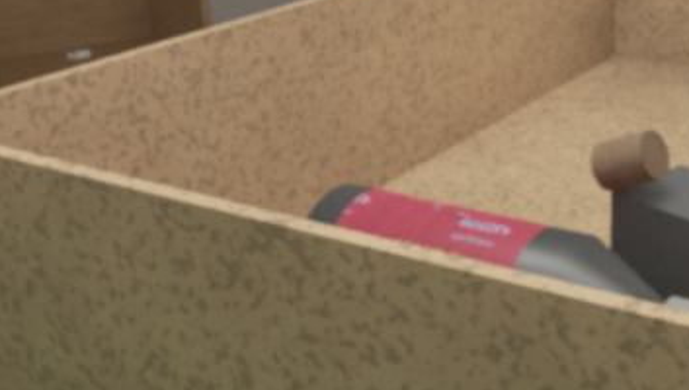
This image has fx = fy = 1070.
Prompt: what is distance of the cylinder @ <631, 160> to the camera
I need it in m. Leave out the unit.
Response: 0.409

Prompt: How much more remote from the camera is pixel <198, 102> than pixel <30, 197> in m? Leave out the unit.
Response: 0.146

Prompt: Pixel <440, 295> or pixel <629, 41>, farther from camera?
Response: pixel <629, 41>

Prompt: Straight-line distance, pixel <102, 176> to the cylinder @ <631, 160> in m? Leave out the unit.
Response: 0.203

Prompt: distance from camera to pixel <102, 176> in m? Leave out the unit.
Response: 0.319

